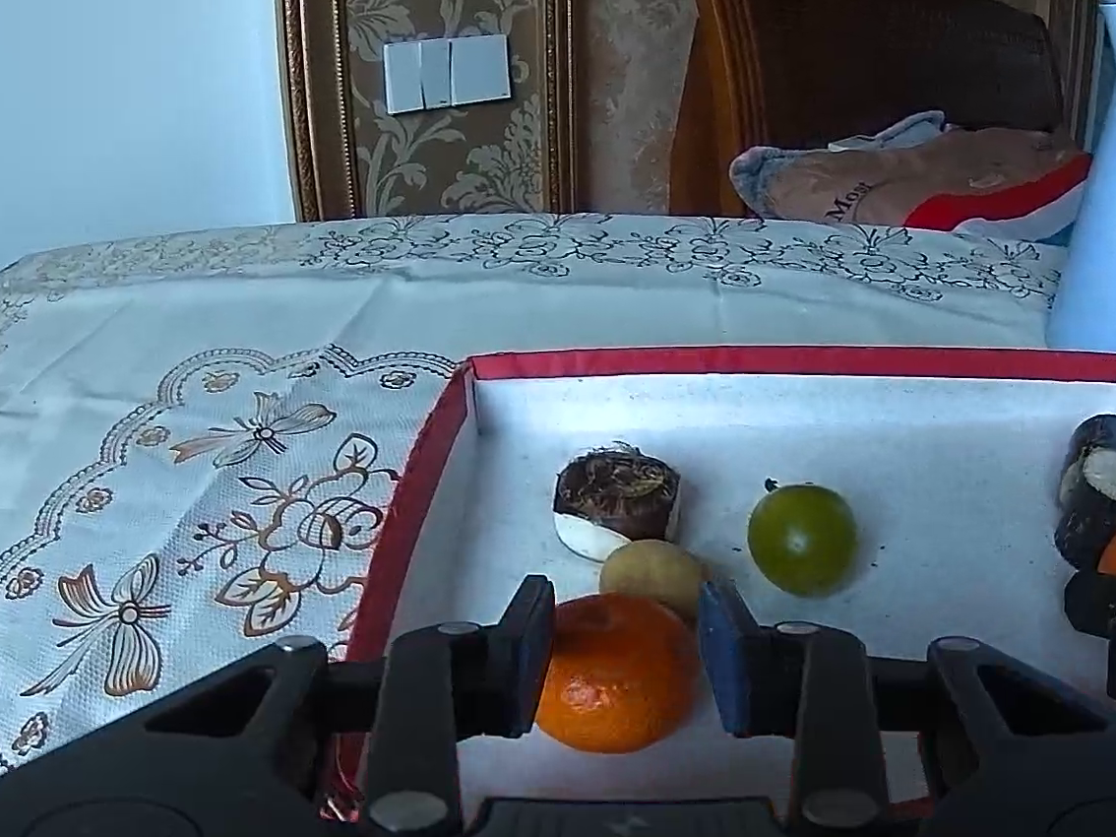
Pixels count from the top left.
<question>Which of the green fruit near <800, 528> or the round orange near <625, 662> does not have the other one to its right, from the camera's view?</question>
<answer>the green fruit</answer>
<question>If you widened the canvas to add room next to the green fruit near <800, 528> on the side away from the round orange near <625, 662>, which edge would you extend, left or right?</question>
<answer>right</answer>
